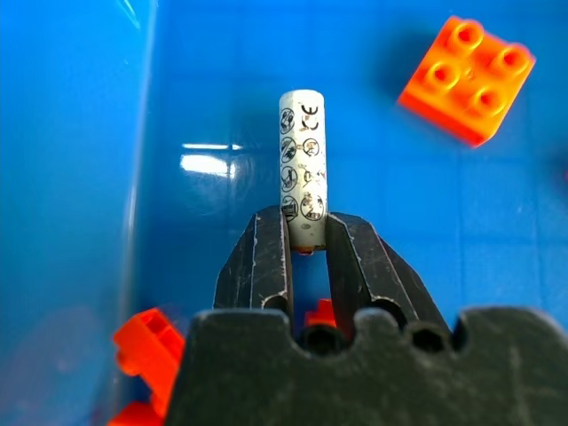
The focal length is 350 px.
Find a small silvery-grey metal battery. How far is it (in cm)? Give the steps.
Pixel: (302, 169)
Endpoints: (301, 90), (305, 251)
Apparent span = √((305 − 301)² + (251 − 90)²) = 161 px
Physical span ≈ 5.2 cm
Distance from the camera = focal length × physical span / apparent span = 350 × 5.2 / 161 = 11.3 cm
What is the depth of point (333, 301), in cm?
10.2
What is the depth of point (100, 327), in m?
0.10
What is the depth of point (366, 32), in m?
0.12
